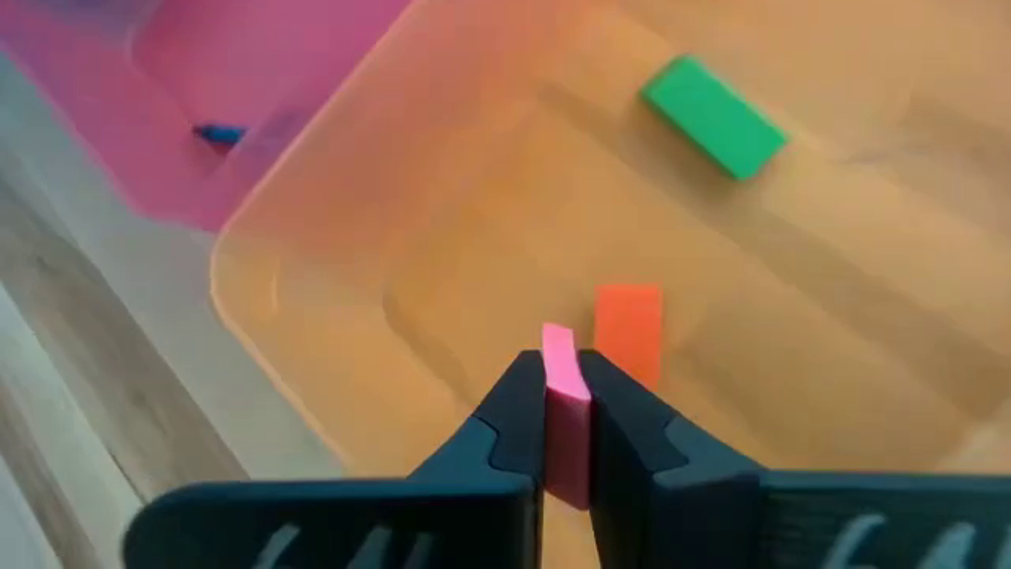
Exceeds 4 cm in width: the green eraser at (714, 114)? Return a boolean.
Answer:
false
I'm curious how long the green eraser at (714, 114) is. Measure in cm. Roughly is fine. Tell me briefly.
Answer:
Roughly 5 cm.
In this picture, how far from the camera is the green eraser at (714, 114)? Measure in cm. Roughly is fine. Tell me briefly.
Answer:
Close to 16 cm.
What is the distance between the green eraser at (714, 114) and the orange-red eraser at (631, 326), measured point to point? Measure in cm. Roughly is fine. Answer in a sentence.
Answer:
It comes to 7 cm.
